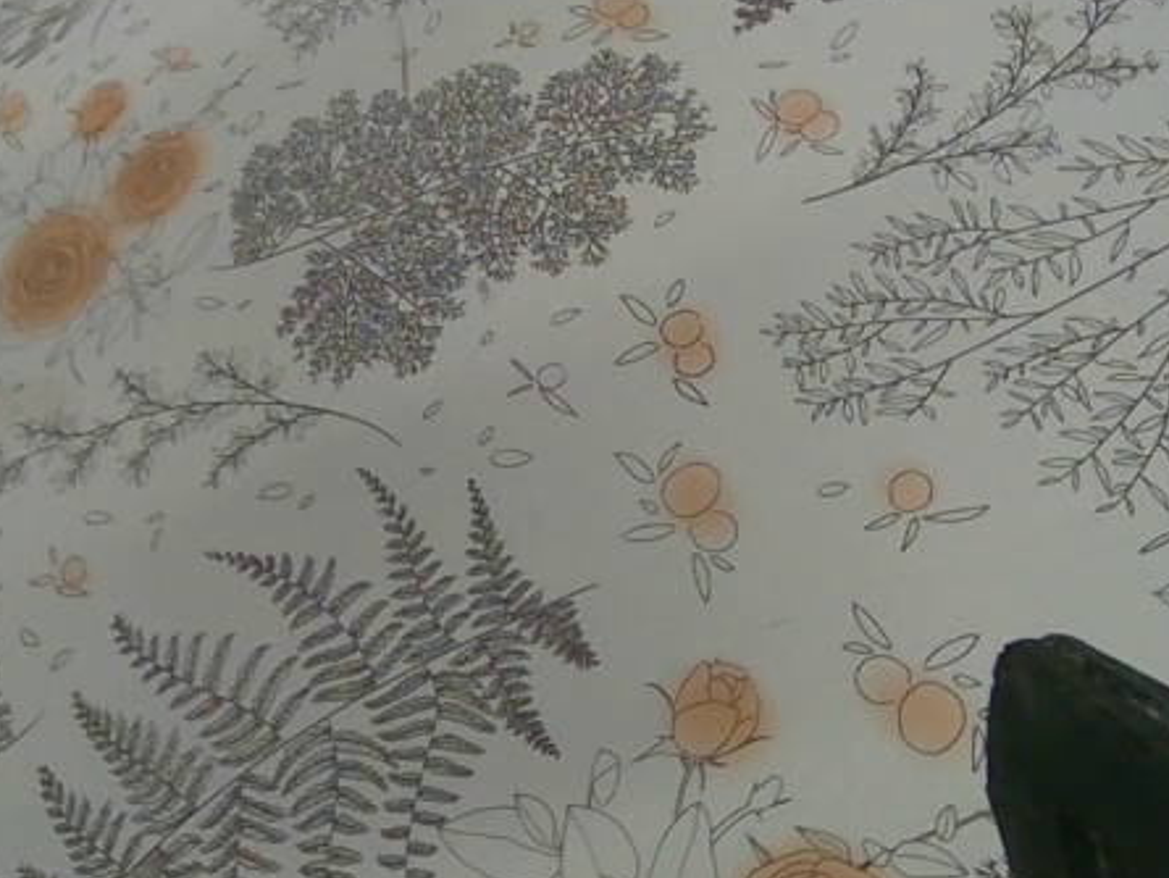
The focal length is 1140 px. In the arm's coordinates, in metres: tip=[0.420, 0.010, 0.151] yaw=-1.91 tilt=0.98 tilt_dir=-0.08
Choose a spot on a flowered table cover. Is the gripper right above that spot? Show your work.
Flowered table cover: at (673, 235)
Spot straight below the gripper: (718, 816)
Error right in the image ≈ 0.004 m
Error up in the image ≈ 0.123 m
Image right, in the arm's axes = (cos(yaw), sin(yaw)) = (cos(-1.91), sin(-1.91)) = (-0.333, -0.943)
Image up, in the arm's axes = (-sin(yaw), cos(yaw)) = (0.943, -0.333)
Move = error right × image right + error up × image up = 0.004 × (-0.333, -0.943) + 0.123 × (0.943, -0.333) = (0.115, -0.045) m
Target = tip + move = (0.420, 0.010) + (0.115, -0.045) = (0.535, -0.035) m
Distance to move = √(0.115² + (-0.045)²) = 0.123 m
Lined up (within 0.02 m)? 0.123 ≥ 0.02, so no
